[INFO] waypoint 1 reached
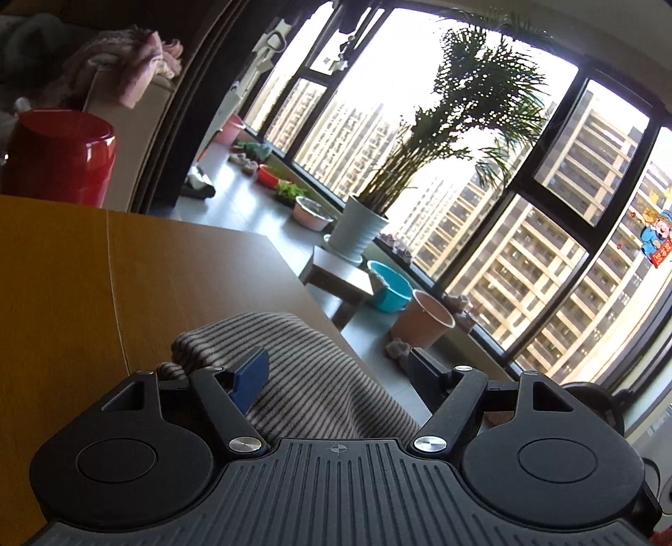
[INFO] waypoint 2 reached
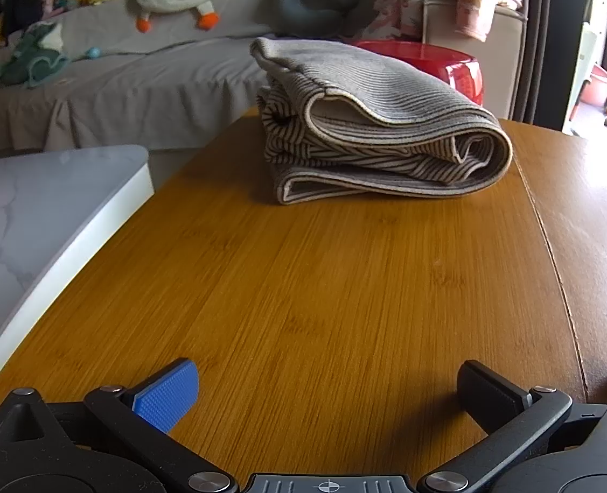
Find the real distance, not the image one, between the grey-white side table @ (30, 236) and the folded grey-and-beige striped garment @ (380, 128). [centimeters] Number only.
49.2

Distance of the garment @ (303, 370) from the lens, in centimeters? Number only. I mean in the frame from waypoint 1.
18.7

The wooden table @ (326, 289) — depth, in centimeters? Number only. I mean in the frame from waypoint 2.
19.9

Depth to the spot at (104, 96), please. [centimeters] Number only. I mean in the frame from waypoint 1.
51.9

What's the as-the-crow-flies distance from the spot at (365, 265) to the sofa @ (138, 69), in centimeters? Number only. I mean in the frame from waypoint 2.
121.4

